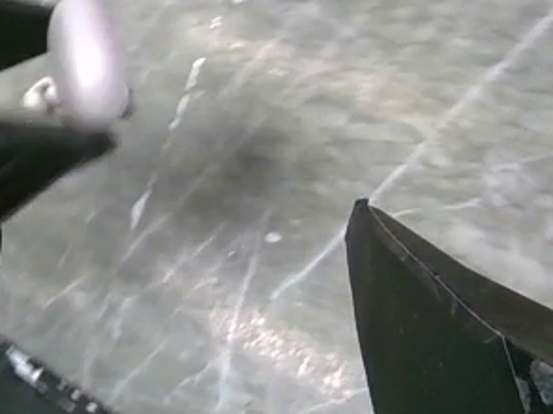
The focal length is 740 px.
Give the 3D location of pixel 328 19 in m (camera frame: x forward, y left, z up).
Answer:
(0.411, -0.029, 0.105)

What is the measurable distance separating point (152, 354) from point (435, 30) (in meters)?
0.241

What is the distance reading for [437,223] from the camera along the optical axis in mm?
384

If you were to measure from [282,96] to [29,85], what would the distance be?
0.182 metres

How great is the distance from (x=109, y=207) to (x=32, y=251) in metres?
0.064

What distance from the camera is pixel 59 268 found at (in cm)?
46.1

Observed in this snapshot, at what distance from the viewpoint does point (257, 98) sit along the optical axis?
0.422m

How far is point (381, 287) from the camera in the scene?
0.411ft

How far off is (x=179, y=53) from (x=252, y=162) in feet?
0.277

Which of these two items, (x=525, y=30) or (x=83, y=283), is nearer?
(x=525, y=30)

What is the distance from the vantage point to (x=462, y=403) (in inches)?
3.53

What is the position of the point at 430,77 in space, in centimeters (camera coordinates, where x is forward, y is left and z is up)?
(39.0, -8.0, 6.8)

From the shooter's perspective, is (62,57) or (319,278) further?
(319,278)

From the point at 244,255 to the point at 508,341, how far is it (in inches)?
13.27

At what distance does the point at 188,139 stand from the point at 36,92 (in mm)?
113

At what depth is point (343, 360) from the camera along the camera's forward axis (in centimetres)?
39.5

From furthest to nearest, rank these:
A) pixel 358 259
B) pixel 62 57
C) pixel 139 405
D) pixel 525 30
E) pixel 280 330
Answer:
pixel 139 405 > pixel 280 330 > pixel 525 30 > pixel 62 57 > pixel 358 259

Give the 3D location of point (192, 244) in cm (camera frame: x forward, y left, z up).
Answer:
(43.0, 4.9, -2.1)

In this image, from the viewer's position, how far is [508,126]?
0.376 metres

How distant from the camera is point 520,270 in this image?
1.214 feet

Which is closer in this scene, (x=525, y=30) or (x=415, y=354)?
(x=415, y=354)

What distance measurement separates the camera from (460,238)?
0.380 meters

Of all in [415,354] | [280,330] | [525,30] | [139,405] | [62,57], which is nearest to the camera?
[415,354]
